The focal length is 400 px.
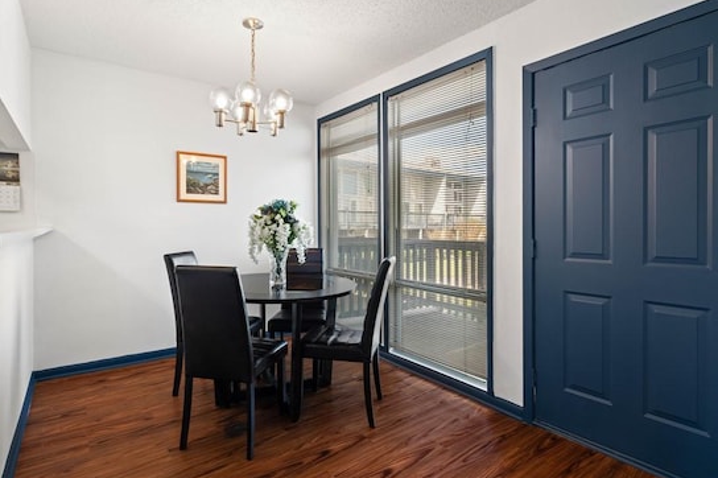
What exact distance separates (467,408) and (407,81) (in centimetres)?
256

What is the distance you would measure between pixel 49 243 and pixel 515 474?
3.53 metres

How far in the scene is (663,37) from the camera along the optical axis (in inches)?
78.6

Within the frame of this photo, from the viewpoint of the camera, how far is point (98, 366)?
3235mm

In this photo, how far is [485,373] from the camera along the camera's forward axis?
9.52ft

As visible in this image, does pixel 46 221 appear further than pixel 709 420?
Yes

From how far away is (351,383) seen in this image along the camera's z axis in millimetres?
3077

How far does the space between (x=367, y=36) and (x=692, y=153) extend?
2.05m

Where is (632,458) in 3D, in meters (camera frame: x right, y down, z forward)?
(1.39, 1.12, 2.15)

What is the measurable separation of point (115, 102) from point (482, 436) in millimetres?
3709

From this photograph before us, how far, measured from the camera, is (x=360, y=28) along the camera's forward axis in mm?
2758

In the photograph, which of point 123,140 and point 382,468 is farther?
point 123,140

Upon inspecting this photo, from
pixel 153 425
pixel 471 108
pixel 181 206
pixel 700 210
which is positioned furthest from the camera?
pixel 181 206

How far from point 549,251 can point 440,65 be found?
163 centimetres

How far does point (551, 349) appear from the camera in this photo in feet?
8.13

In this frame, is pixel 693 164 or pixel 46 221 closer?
pixel 693 164

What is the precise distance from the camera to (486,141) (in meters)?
2.80

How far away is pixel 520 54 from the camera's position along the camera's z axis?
2.58 metres

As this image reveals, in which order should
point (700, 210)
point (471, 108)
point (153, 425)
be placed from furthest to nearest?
1. point (471, 108)
2. point (153, 425)
3. point (700, 210)

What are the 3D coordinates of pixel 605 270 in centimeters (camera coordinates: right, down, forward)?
(131, 16, 223)

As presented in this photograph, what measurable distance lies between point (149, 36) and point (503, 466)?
3.49 m

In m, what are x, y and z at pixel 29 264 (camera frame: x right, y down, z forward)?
(-2.42, 0.19, 2.83)

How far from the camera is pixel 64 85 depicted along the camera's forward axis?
306 cm
